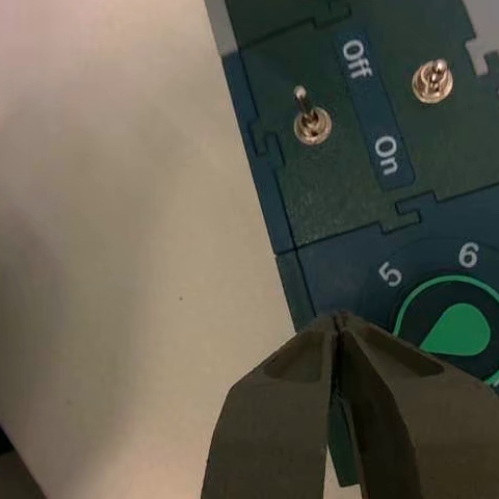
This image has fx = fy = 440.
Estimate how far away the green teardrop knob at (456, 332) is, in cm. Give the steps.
Physical span ~ 1.8 cm
Edge pixels: (438, 320), (483, 350)
Span in the image = sqrt((483 - 438)**2 + (350 - 320)**2) = 54 px
Depth = focal length * physical span / span in the image = 440 * 1.8 / 54 = 14.7 cm
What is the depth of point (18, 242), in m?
0.323
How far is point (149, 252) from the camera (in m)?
0.299
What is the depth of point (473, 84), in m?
0.182
